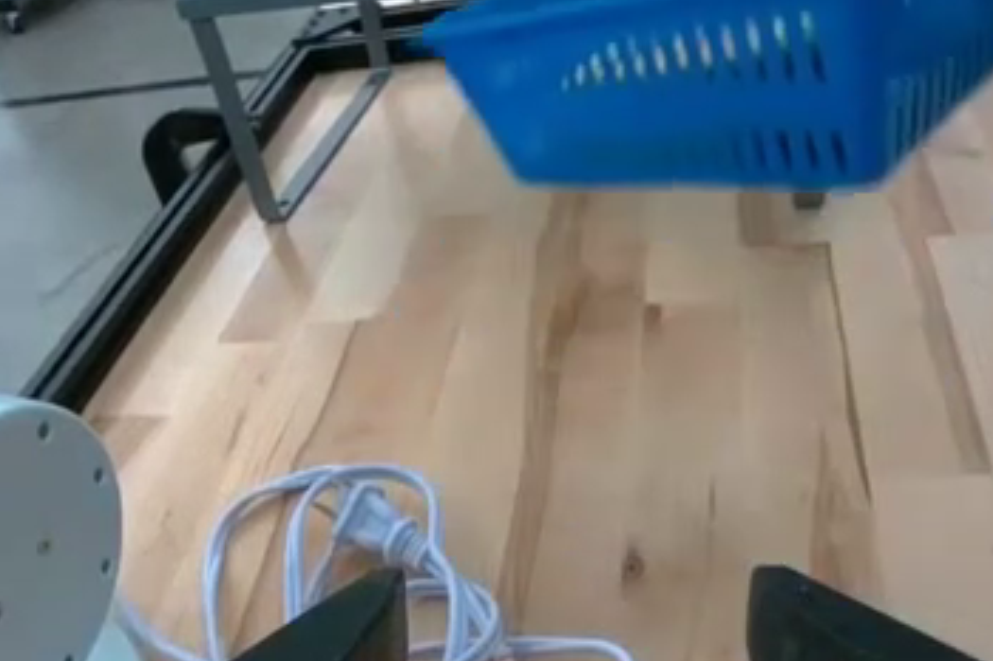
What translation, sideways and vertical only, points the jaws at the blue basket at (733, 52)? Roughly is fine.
4 centimeters to the right and 7 centimeters up, roughly.
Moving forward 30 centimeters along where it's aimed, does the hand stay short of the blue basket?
no
